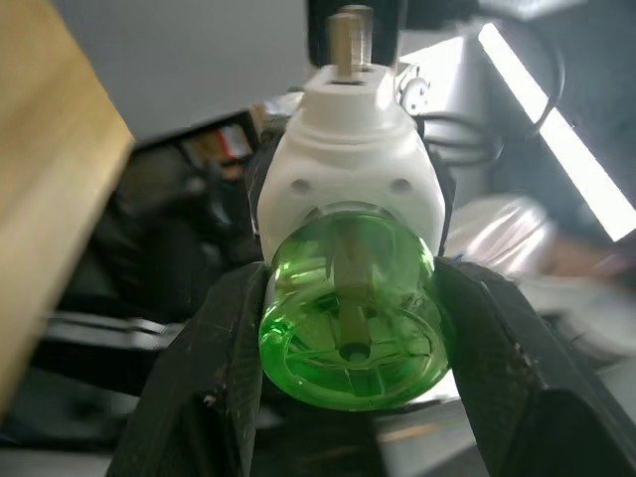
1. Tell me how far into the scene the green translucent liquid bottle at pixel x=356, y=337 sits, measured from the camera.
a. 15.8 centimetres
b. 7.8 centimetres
b.
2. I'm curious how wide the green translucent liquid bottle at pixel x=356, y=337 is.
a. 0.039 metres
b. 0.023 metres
a.
